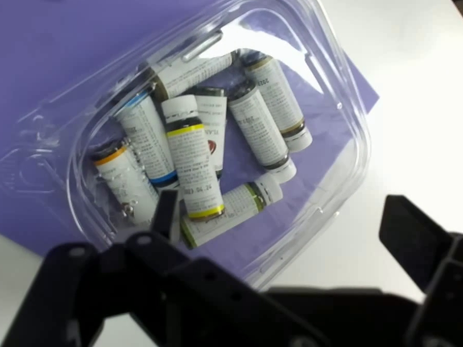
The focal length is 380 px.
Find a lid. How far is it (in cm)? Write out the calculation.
Location: (180, 106)
Opposite edges: (162, 112), (196, 104)
Size in pixels = √((196 − 162)² + (112 − 104)²) = 35 px
Real size ≈ 2.1 cm
Distance = focal length × real size ÷ size in pixels = 380 × 2.1 ÷ 35 = 22.8 cm
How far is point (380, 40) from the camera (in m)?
0.322
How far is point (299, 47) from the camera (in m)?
0.290
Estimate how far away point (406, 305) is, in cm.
9.2
